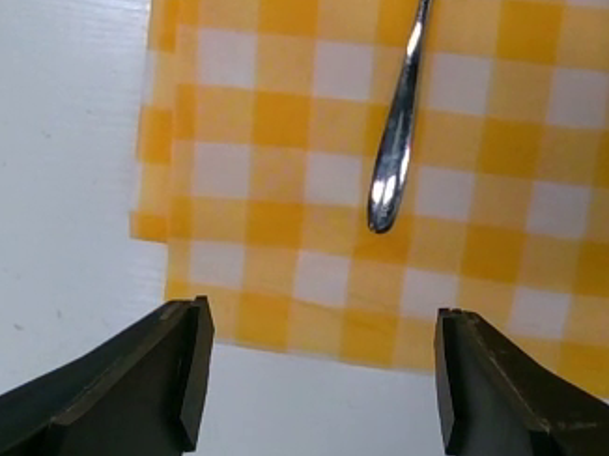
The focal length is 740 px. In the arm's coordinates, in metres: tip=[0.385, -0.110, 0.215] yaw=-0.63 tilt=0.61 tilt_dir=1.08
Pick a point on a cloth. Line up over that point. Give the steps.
Cloth: at (254, 103)
Where the gripper would land: (377, 159)
Error right in the image ≈ -0.056 m
Error up in the image ≈ 0.024 m
Image right, in the arm's axes = (cos(yaw), sin(yaw)) = (cos(-0.63), sin(-0.63)) = (0.808, -0.589)
Image up, in the arm's axes = (-sin(yaw), cos(yaw)) = (0.589, 0.808)
Move = error right · image right + error up · image up = -0.056 · (0.808, -0.589) + 0.024 · (0.589, 0.808) = (-0.031, 0.052) m
Goal = tip + move = (0.385, -0.110) + (-0.031, 0.052) = (0.354, -0.058) m
Distance to move = √((-0.031)² + 0.052²) = 0.061 m
Lined up already (within 0.02 m)? 0.061 ≥ 0.02, so no
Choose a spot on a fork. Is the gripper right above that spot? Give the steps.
Fork: at (413, 66)
Where the gripper would land: (377, 159)
Error right in the image ≈ 0.015 m
Error up in the image ≈ 0.042 m
Image right, in the arm's axes = (cos(yaw), sin(yaw)) = (cos(-0.63), sin(-0.63)) = (0.808, -0.589)
Image up, in the arm's axes = (-sin(yaw), cos(yaw)) = (0.589, 0.808)
Move = error right · image right + error up · image up = 0.015 · (0.808, -0.589) + 0.042 · (0.589, 0.808) = (0.037, 0.025) m
Goal = tip + move = (0.385, -0.110) + (0.037, 0.025) = (0.422, -0.085) m
Distance to move = √(0.037² + 0.025²) = 0.045 m
Lined up (within 0.02 m)? 0.045 ≥ 0.02, so no
